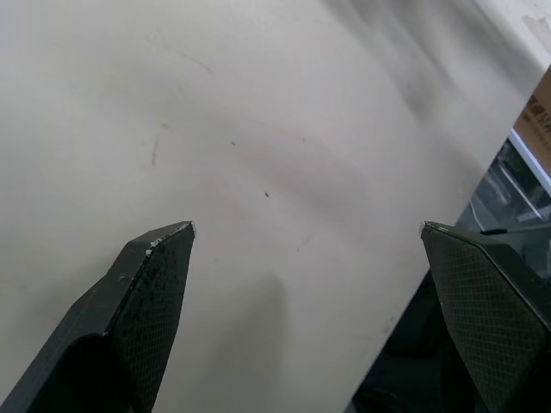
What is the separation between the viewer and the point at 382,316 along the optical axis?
5.32 inches

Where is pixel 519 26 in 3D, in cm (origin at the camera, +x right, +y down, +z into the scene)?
(22.8, -17.1, 31.7)

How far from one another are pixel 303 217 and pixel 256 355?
0.055 m

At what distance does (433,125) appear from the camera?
0.197 meters

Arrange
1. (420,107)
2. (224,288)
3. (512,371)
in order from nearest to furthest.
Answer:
(512,371) < (224,288) < (420,107)

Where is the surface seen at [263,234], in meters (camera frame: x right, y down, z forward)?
(-0.006, 0.010, 0.124)

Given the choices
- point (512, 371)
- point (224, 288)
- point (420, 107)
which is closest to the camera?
point (512, 371)

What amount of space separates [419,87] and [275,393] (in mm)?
186

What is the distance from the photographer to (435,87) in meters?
0.212

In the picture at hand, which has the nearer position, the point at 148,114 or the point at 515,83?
the point at 148,114

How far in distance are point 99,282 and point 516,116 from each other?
29.1cm

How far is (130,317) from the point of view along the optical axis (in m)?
0.062

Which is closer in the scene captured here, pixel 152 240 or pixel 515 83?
pixel 152 240

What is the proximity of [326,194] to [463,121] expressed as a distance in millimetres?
128

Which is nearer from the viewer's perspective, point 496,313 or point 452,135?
point 496,313

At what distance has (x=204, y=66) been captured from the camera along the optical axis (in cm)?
13.7

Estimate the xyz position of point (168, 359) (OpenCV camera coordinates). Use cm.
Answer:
(-2.7, 3.7, 8.1)

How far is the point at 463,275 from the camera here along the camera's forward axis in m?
0.077

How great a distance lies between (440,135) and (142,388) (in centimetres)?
19.5

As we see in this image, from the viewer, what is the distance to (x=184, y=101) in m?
0.127

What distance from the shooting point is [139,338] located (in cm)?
6.4

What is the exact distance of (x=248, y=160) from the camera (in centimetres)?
13.2
